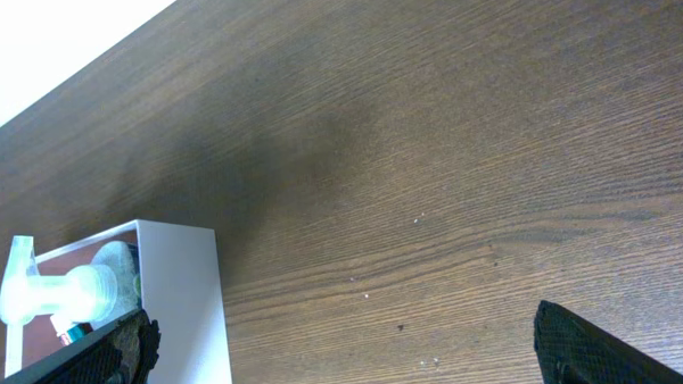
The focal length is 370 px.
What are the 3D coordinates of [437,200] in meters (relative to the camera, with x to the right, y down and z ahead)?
(0.076, 0.007, 0.297)

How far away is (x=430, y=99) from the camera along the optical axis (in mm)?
315

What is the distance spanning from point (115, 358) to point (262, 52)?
378mm

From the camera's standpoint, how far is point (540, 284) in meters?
0.26

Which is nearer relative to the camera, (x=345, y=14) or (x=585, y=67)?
(x=585, y=67)

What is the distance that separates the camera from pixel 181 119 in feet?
1.43

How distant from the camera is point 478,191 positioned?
28.6 centimetres

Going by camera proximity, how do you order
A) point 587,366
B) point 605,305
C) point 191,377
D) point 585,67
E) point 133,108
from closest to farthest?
1. point 587,366
2. point 605,305
3. point 585,67
4. point 191,377
5. point 133,108

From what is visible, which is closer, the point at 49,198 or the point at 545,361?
the point at 545,361

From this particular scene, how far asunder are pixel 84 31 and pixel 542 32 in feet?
1.81

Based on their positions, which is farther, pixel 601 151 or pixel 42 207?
pixel 42 207

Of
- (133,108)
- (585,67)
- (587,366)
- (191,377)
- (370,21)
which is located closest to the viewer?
(587,366)

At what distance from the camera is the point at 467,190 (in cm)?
29.0

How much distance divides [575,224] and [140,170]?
0.46 m

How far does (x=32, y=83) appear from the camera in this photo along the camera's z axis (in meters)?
0.55

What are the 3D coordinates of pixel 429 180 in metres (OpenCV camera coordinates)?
(0.071, -0.010, 0.303)

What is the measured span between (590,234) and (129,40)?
586 mm

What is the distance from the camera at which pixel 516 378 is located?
0.831ft

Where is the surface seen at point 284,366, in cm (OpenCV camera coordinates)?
(-5.1, 15.5, 32.3)

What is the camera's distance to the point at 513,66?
29.3cm

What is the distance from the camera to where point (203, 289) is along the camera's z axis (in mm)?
351

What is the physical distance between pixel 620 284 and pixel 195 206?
37.9cm

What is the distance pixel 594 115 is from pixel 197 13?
0.45 metres
